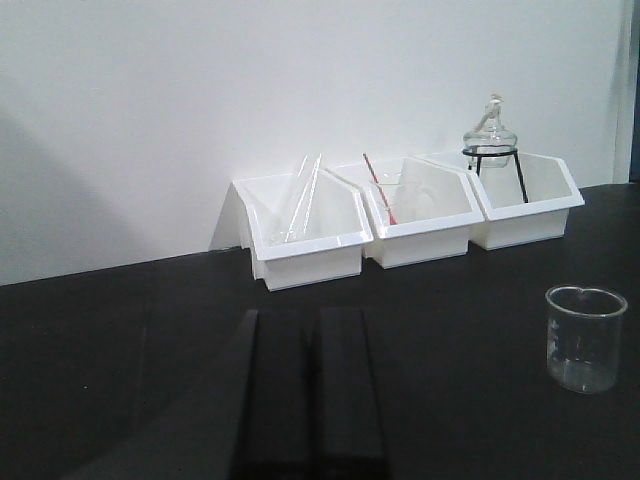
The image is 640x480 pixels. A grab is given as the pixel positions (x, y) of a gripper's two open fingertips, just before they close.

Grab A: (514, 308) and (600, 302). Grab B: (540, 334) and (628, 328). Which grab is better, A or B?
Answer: B

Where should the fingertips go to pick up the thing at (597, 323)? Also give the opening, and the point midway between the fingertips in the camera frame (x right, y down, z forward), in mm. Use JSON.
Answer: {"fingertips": [[529, 323], [639, 340]], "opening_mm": 79, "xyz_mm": [224, 93, 408]}

